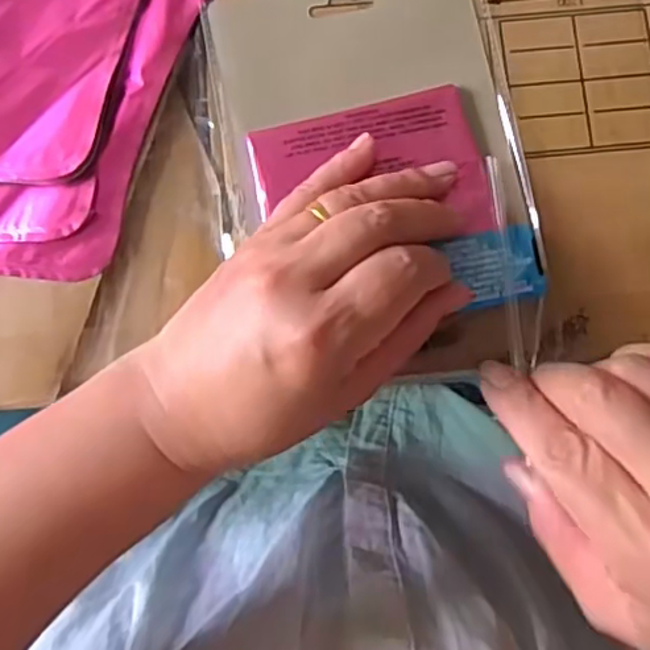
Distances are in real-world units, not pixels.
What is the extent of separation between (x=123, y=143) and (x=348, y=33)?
4.18 inches

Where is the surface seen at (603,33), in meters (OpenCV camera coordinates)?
(0.122, -0.128, 0.296)

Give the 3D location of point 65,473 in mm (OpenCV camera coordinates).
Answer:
(-83, 43, 259)

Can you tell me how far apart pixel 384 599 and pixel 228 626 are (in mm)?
69

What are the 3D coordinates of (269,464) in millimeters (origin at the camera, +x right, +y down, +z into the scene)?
(-33, 81, 506)

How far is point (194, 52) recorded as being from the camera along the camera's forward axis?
1.000 ft

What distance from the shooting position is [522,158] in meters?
0.294

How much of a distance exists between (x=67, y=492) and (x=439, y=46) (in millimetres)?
219

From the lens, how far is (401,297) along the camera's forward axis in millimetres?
245

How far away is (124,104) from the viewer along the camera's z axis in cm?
30.3

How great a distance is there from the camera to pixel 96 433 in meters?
0.265

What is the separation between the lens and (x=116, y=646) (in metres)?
0.360

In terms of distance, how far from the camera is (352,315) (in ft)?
0.773

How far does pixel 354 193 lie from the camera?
26.5cm

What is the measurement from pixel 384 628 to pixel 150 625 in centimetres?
10.5

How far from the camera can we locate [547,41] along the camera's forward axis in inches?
11.70
